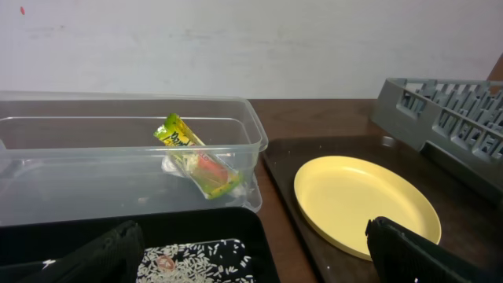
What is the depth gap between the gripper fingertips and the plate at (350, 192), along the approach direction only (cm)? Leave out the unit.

22.8

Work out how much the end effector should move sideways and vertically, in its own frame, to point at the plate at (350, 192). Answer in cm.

14.0 right; 15.5 down

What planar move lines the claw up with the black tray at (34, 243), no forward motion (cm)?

19.7 left; 11.0 down

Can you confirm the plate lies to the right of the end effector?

yes

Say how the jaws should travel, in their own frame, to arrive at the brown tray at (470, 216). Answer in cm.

30.6 right; 17.9 down; 20.4 forward

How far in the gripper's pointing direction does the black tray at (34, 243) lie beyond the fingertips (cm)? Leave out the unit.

9.3

